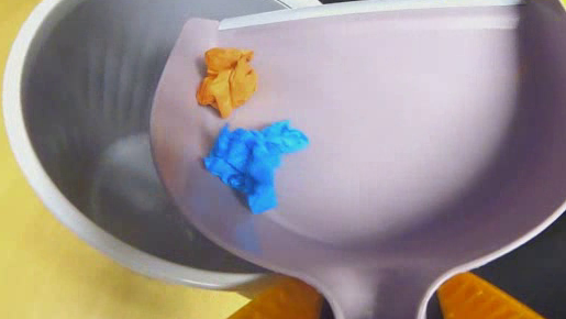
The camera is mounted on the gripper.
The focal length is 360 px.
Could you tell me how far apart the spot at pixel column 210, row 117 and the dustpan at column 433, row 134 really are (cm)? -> 11.4
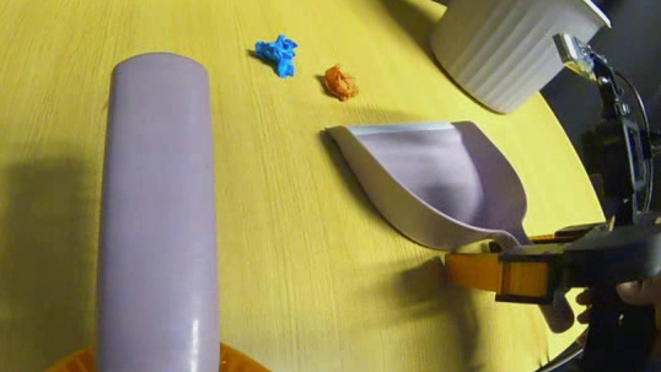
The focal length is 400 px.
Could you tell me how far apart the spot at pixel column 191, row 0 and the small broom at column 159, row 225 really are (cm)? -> 38.1
